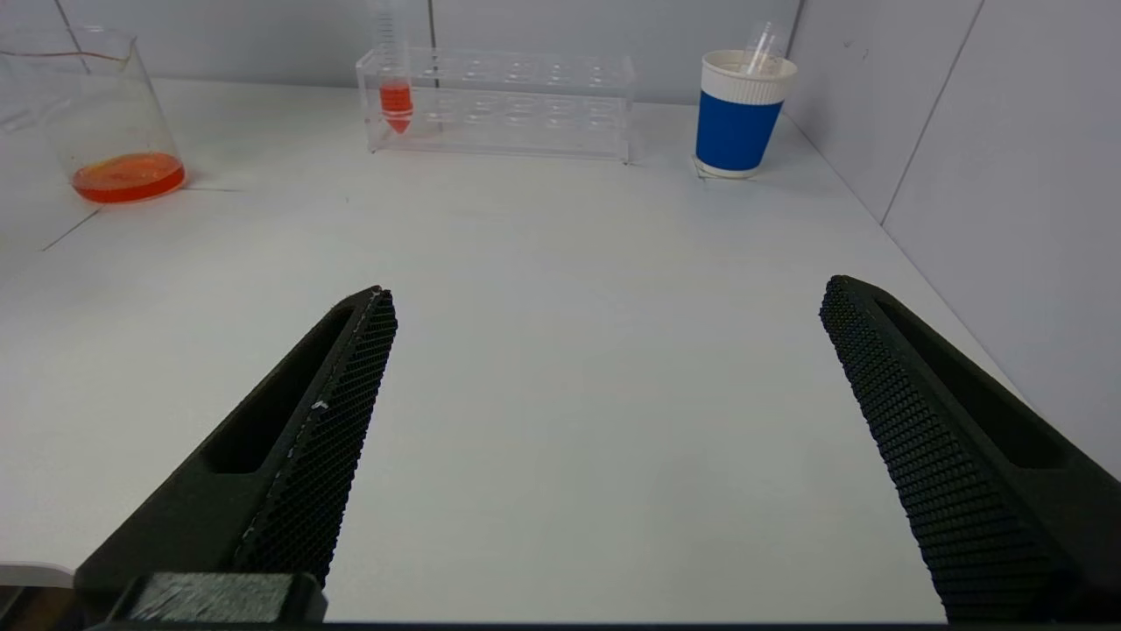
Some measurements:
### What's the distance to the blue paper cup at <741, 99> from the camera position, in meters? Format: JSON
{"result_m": 0.454}

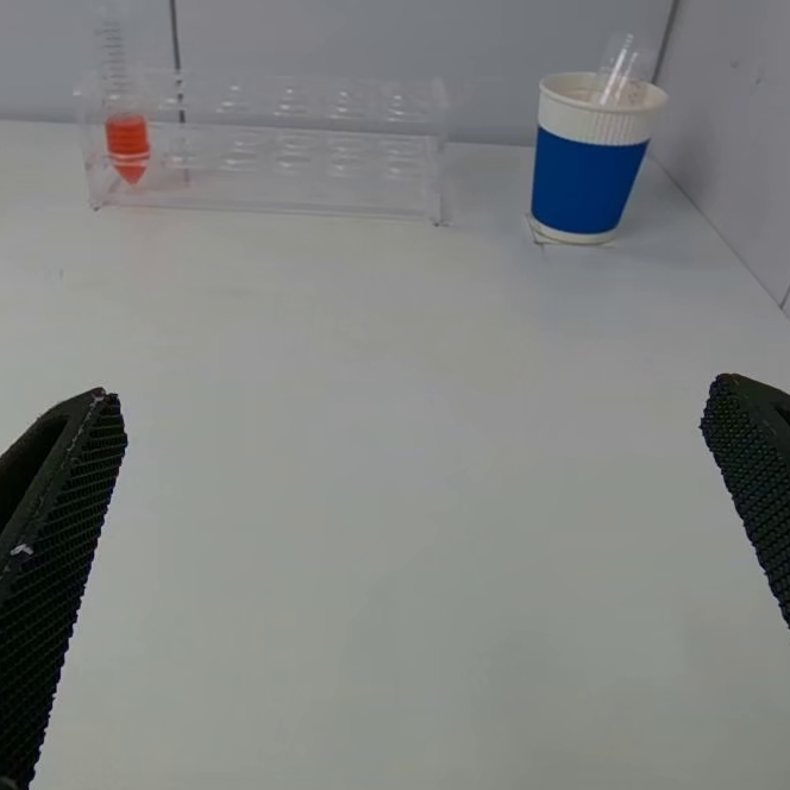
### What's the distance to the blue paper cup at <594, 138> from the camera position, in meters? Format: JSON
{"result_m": 0.456}

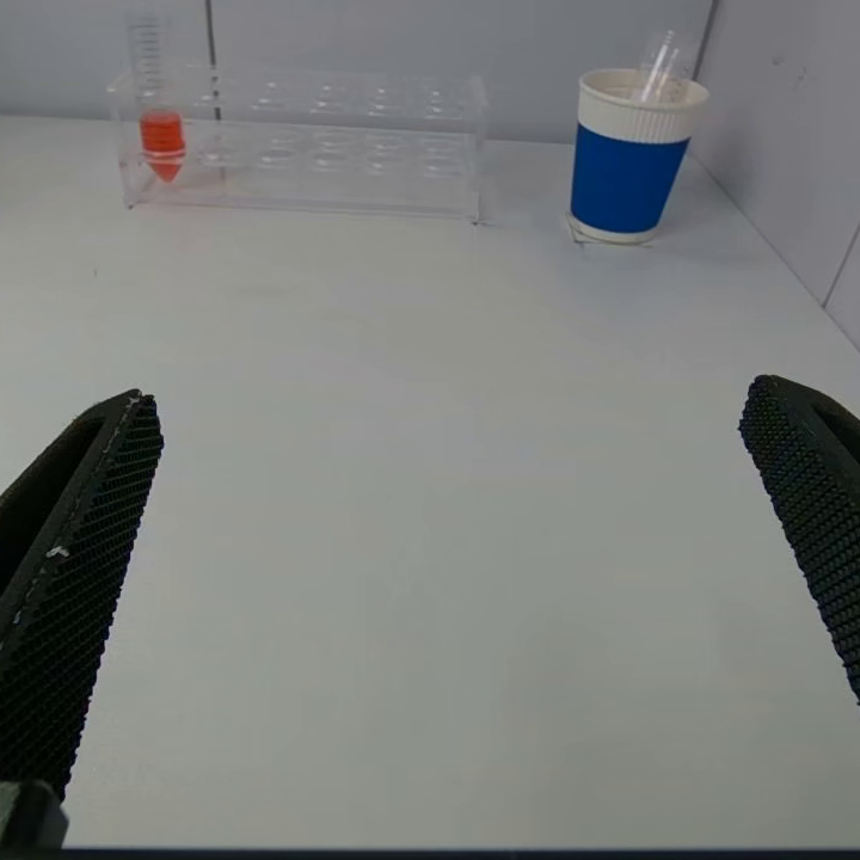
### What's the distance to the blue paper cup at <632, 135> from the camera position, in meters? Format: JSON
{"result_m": 0.454}

